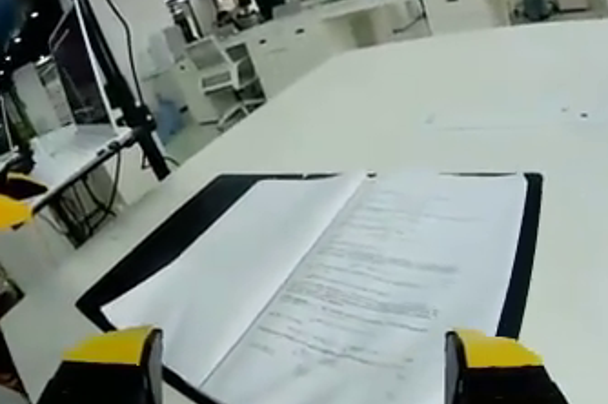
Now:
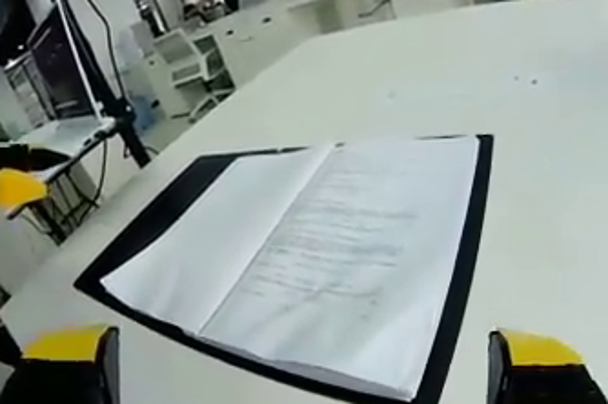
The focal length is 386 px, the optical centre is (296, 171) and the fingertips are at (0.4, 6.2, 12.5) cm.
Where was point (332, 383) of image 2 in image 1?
out of view
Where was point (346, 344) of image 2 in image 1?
out of view
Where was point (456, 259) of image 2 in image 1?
[499, 322]
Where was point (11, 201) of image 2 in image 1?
[0, 223]
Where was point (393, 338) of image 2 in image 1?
out of view
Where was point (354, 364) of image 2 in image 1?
out of view
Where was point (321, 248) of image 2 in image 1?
[344, 301]
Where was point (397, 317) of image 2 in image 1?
[428, 398]
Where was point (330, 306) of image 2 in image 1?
[350, 375]
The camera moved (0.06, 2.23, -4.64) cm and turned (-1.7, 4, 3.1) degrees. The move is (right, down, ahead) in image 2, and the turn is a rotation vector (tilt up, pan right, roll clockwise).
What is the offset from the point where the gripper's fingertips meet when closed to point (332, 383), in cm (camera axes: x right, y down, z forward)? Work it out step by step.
Match in image 1: out of view, so can't triangulate
Depth ≈ 22.8 cm
Right of the camera ≈ 2.3 cm
Down from the camera ≈ 14.1 cm
From the fingertips = (right, down, depth) - fingertips = (2.3, 14.1, 22.8) - (0.4, 6.2, 12.5) = (1.9, 7.9, 10.3) cm
If I closed now, would that point be between the fingertips? no
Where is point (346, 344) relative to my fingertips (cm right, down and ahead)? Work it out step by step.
Match in image 1: out of view, so can't triangulate
Depth ≈ 23.8 cm
Right of the camera ≈ 3.3 cm
Down from the camera ≈ 11.6 cm
From the fingertips = (right, down, depth) - fingertips = (3.3, 11.6, 23.8) - (0.4, 6.2, 12.5) = (2.9, 5.4, 11.3) cm
If I closed now, would that point be between the fingertips? no
